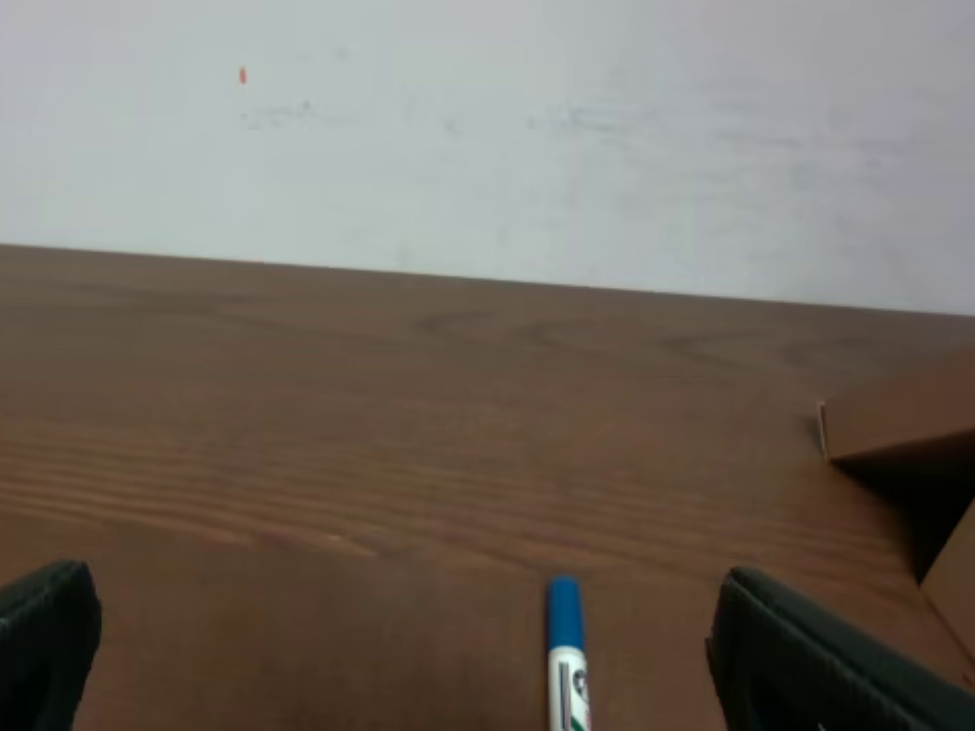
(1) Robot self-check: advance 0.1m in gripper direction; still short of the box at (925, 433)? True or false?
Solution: True.
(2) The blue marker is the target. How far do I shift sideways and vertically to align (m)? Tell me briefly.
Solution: Translate 0.067m right and 0.148m down.
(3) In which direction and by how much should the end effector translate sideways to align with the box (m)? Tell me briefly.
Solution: That's 0.261m right.
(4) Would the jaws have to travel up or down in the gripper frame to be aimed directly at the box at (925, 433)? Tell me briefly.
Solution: Shift down.
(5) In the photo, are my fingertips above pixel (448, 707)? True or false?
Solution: True.
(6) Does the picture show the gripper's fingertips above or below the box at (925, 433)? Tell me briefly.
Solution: In the picture, the gripper's fingertips are below the box at (925, 433).
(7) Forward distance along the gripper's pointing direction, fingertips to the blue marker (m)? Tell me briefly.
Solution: Still 0.109m.
